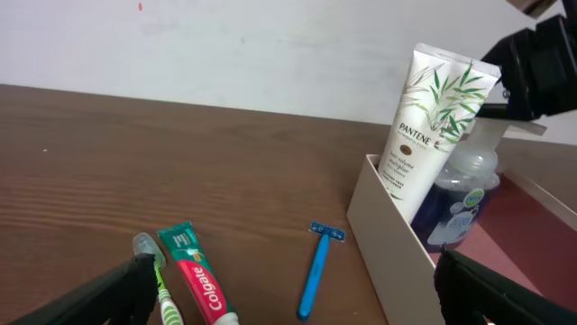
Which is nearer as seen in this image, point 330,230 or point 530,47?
point 530,47

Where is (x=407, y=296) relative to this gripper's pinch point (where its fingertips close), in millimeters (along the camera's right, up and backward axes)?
(91, -70, -131)

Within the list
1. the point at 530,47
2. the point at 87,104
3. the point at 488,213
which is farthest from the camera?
the point at 87,104

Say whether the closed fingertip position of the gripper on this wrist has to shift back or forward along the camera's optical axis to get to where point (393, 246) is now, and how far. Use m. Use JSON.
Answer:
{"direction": "forward", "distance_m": 0.154}

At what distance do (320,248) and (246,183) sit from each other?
0.472ft

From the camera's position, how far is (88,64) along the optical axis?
1.748 feet

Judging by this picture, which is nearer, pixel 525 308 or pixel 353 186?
pixel 525 308

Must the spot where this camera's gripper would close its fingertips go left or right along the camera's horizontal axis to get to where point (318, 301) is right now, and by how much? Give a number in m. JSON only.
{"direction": "right", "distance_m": 0.026}

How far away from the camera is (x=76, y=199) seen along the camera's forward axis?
1.067ft

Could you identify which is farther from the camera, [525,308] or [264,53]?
[264,53]

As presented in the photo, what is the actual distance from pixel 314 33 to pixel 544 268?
47.1cm

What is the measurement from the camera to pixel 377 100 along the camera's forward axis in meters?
0.615

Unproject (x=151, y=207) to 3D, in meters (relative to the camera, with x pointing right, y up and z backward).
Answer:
(-0.160, -0.050, -0.333)

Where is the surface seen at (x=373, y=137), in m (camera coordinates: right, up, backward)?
(0.164, 0.051, -0.581)

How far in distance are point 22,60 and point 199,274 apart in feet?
1.846

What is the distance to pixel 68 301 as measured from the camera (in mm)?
63

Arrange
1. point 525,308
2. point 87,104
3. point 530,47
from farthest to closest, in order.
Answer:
1. point 87,104
2. point 530,47
3. point 525,308

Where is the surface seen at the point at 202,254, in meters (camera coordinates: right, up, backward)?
(-0.083, -0.085, -0.272)

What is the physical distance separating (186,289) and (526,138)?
81.3cm

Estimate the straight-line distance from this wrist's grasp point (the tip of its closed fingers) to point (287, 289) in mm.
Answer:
196

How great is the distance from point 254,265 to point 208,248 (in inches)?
2.01

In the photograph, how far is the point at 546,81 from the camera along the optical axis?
0.677 ft

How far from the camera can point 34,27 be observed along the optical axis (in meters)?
0.495

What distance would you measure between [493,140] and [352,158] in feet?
0.781

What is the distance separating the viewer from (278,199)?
37.7 centimetres

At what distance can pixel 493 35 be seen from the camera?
556 mm

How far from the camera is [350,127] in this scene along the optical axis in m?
0.603
